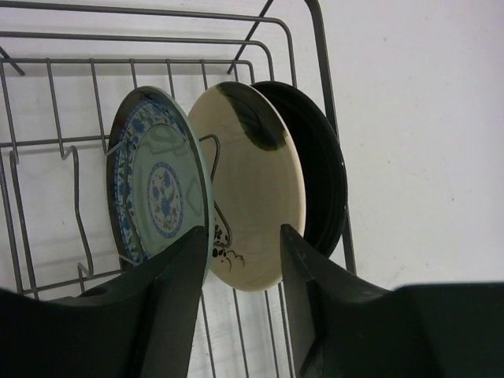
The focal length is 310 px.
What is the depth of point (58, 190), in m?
0.26
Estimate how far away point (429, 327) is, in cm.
3.1
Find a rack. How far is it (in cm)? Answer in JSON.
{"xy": [68, 146], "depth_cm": 26.1}
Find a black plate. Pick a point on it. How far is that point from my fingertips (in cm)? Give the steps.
Where the fingertips would meet: at (242, 231), depth ≈ 14.9 cm
Black plate: at (317, 146), depth ≈ 19.4 cm
Ahead = object depth − fingertip depth = 19.4 − 14.9 = 4.5 cm
Right of the fingertips ≈ 4.5 cm
Down from the fingertips ≈ -4.7 cm
Distance = √(ahead² + right² + down²) = √(4.5² + 4.5² + (-4.7)²) = 7.9 cm
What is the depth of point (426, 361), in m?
0.03
